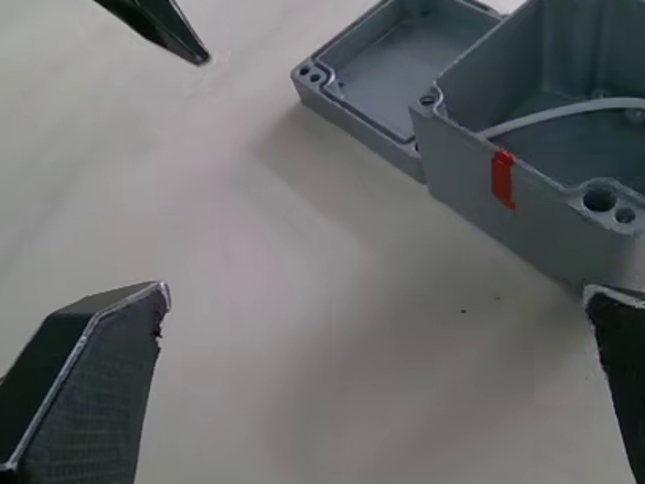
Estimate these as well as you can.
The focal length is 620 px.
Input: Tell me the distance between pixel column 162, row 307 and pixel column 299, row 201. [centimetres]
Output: 12.6 cm
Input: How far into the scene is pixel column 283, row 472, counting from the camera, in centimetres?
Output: 16.9 cm
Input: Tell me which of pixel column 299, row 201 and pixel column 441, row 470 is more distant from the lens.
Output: pixel column 299, row 201
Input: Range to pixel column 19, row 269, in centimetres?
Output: 25.4 cm
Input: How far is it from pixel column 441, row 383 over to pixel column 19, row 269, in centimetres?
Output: 18.0 cm
